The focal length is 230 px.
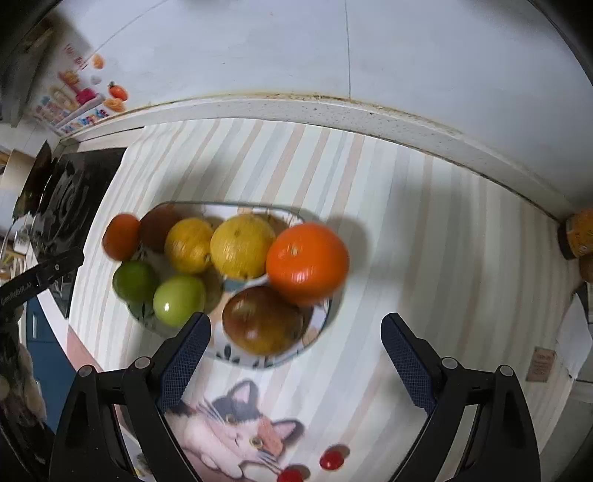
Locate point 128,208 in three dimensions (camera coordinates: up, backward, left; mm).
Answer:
(74, -311, 285)

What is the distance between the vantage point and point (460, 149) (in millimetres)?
210

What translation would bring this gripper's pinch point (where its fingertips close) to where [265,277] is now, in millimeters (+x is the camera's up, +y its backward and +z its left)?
(14, -76, 27)

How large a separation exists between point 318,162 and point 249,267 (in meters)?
0.160

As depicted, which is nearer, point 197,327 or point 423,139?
point 197,327

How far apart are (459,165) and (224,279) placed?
33.2cm

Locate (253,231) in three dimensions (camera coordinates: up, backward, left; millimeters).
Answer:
(17, -187, 34)

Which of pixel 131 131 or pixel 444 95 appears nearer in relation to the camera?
pixel 444 95

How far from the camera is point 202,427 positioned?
0.680 feet

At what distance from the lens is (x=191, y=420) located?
21.2 cm

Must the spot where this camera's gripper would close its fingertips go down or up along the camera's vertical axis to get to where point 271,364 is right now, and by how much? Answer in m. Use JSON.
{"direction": "down", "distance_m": 0.066}

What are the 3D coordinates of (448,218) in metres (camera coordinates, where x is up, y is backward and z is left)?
(0.039, -0.221, -0.177)

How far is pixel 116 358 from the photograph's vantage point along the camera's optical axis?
0.821ft

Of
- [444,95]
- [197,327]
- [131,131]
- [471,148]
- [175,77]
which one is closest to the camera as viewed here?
[197,327]

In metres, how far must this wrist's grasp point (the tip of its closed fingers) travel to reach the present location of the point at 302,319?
0.063

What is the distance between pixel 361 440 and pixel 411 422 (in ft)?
0.189

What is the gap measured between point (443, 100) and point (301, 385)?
13.41 inches

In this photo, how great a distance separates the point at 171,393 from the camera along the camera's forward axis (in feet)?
0.209

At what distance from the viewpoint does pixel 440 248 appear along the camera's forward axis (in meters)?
0.215

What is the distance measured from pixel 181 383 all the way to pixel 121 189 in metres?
0.419

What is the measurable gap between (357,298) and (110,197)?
46.6 centimetres

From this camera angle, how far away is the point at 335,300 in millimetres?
223

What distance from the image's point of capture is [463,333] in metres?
0.188

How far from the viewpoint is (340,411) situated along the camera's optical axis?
0.192 metres

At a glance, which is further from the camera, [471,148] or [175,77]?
[175,77]

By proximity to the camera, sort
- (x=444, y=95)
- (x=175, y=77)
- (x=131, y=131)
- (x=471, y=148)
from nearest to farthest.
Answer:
(x=444, y=95), (x=471, y=148), (x=175, y=77), (x=131, y=131)

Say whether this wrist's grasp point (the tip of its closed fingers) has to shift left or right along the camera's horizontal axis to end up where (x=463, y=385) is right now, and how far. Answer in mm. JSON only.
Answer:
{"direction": "right", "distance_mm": 55}
